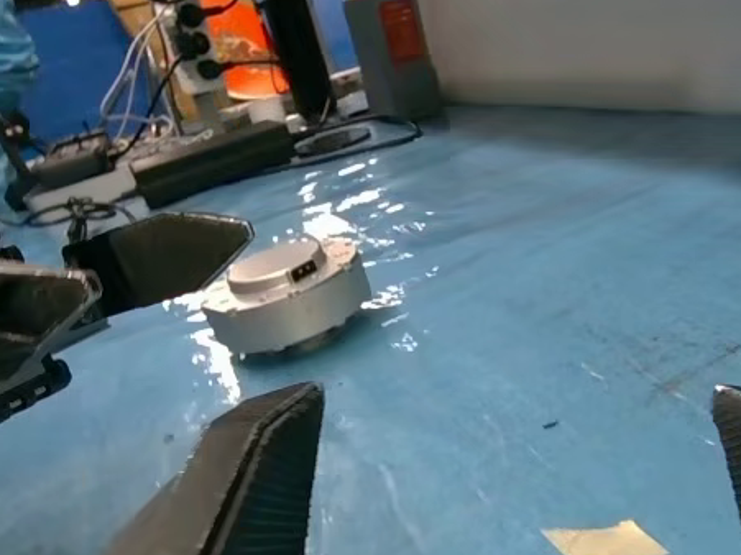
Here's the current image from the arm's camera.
What is the true length of the motor housing, not its size in pixels? Tell me briefly. Answer: Measured end to end, the motor housing is approximately 8.6 centimeters.
From where this photo was taken, how far away is the power strip? Tell me briefly. Answer: Seen from the camera, the power strip lies at a depth of 87.5 centimeters.
